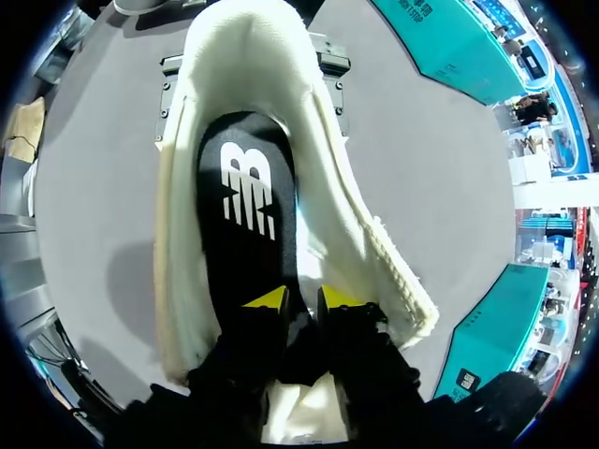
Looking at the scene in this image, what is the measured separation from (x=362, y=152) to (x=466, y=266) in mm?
241

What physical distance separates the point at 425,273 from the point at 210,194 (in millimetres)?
230

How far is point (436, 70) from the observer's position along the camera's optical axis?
18.3 centimetres

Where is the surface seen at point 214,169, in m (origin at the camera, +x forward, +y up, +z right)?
(0.102, 0.026, -0.050)

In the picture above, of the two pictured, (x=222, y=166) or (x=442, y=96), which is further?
(x=442, y=96)

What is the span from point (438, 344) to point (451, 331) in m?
0.034

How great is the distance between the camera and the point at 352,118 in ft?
0.564

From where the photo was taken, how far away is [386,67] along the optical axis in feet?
0.611

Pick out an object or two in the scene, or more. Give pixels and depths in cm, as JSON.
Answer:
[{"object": "white logo", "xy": [244, 214], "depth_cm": 11.1}]

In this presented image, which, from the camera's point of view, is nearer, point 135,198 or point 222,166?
point 222,166

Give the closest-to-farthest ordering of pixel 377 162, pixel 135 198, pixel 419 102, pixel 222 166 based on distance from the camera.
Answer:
pixel 222 166 < pixel 135 198 < pixel 377 162 < pixel 419 102

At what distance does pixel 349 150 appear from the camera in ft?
0.559

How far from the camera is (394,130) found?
18.4 cm

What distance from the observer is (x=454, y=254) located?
0.210m

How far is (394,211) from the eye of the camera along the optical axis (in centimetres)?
18.2

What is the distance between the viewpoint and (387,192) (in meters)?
0.180

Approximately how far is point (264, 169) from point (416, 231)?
0.171 m

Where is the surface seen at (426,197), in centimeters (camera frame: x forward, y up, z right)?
(19.4, 2.0, 13.9)
